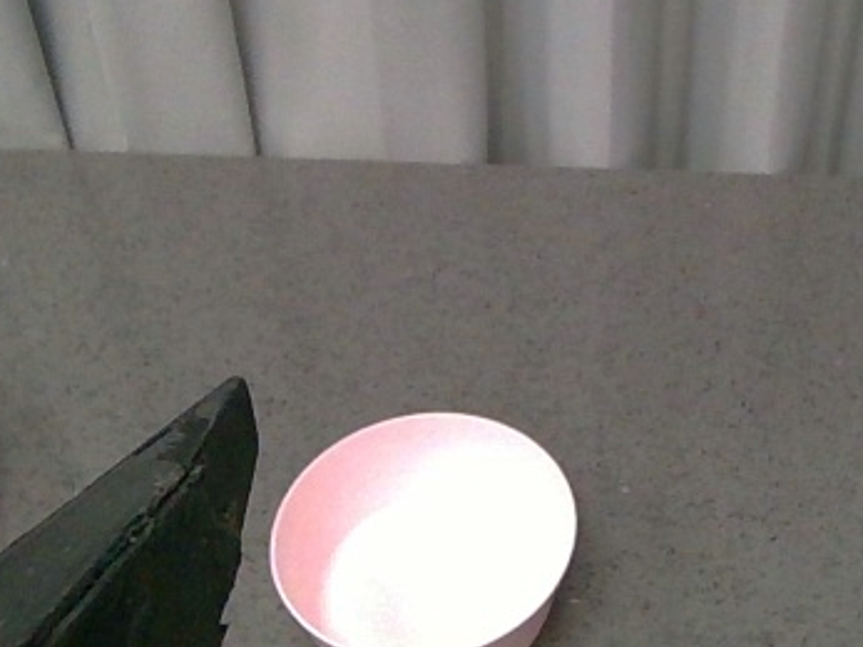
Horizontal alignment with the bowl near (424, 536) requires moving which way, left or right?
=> left
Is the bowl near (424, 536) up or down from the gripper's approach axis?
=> down
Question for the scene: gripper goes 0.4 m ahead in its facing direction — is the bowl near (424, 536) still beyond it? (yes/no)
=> no
